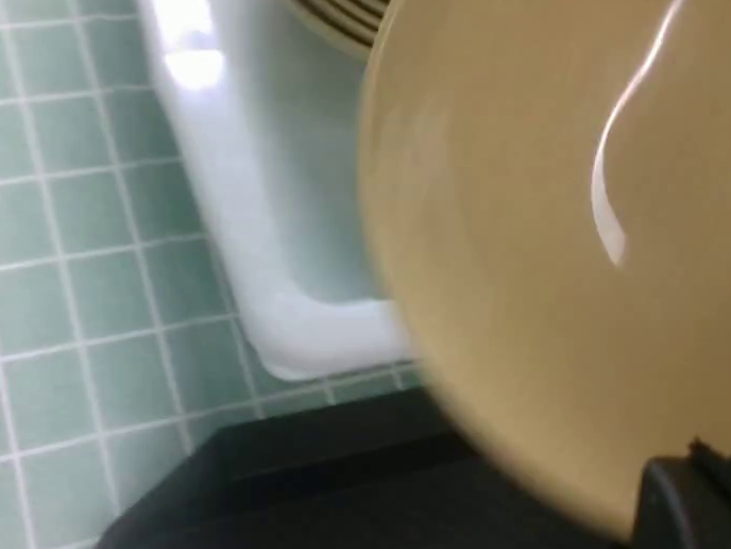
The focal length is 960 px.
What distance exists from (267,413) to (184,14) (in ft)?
0.666

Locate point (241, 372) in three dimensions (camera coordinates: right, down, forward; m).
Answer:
(-0.065, 0.052, 0.503)

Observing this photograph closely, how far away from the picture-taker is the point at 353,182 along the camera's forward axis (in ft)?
1.828

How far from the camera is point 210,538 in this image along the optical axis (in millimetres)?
462

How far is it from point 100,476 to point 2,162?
0.180 m

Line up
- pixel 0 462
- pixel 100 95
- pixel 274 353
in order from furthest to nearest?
pixel 100 95 > pixel 0 462 > pixel 274 353

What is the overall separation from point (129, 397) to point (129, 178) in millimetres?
126

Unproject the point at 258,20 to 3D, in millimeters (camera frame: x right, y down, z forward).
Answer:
(-65, -154, 587)

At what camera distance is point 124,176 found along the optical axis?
533mm

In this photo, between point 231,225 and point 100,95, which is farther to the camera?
point 100,95

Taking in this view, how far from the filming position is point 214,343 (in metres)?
0.506

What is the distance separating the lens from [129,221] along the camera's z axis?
52.3 cm

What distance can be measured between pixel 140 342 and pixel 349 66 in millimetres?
215

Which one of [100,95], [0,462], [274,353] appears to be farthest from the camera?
[100,95]

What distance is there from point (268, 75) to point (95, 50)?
0.331 feet

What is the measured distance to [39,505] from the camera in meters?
0.453

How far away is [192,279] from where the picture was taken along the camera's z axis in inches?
20.38

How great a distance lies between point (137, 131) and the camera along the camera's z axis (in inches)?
21.51

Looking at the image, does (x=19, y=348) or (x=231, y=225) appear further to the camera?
(x=19, y=348)

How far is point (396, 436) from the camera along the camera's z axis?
47.9 centimetres

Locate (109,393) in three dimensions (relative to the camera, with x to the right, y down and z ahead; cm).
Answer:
(-12.8, 6.0, 48.2)

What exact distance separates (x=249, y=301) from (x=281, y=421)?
12.0 centimetres

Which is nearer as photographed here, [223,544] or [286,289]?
[286,289]
